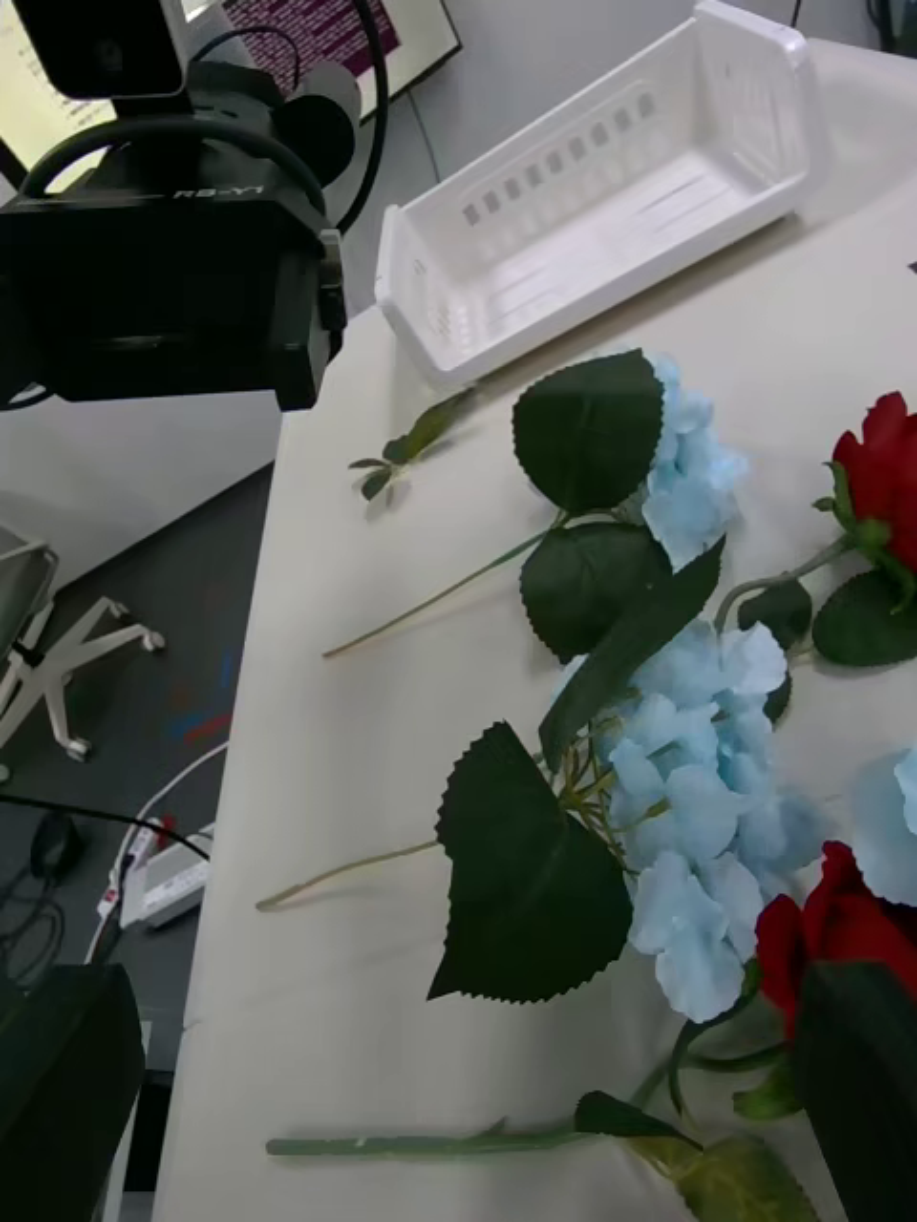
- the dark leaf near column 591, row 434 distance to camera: 417 mm
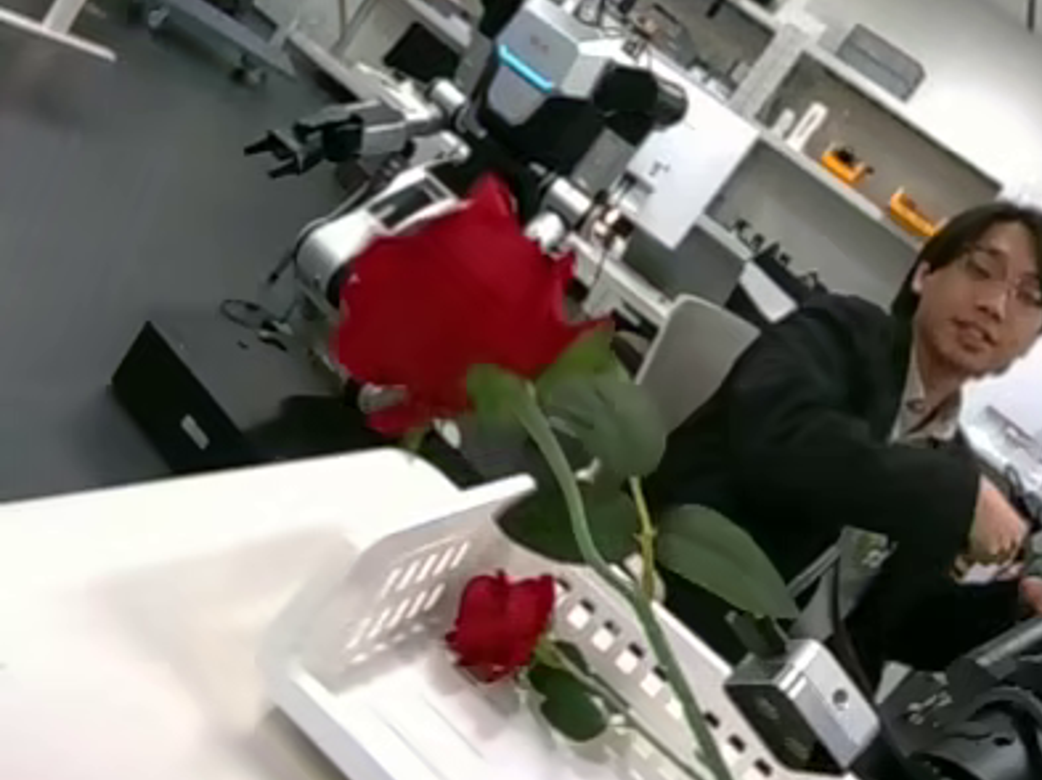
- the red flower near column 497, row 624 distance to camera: 725 mm
